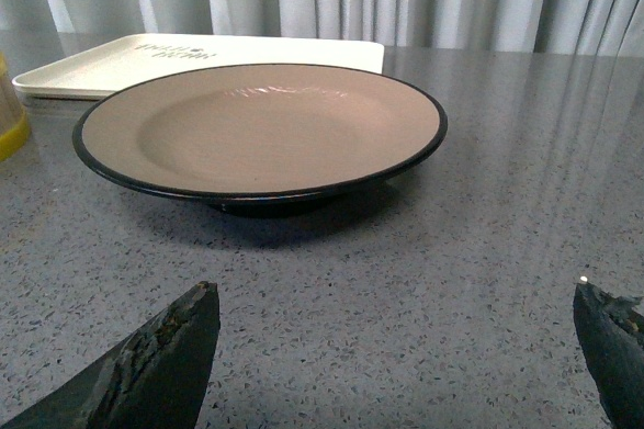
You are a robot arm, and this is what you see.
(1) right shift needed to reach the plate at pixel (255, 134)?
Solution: No.
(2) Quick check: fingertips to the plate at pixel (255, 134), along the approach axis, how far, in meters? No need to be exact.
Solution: 0.22 m.
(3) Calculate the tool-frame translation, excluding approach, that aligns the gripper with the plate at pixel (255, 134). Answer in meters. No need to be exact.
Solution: 0.08 m left / 0.05 m down.
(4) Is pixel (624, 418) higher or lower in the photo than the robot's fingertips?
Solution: Lower.
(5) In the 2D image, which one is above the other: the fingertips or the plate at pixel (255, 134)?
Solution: The plate at pixel (255, 134).
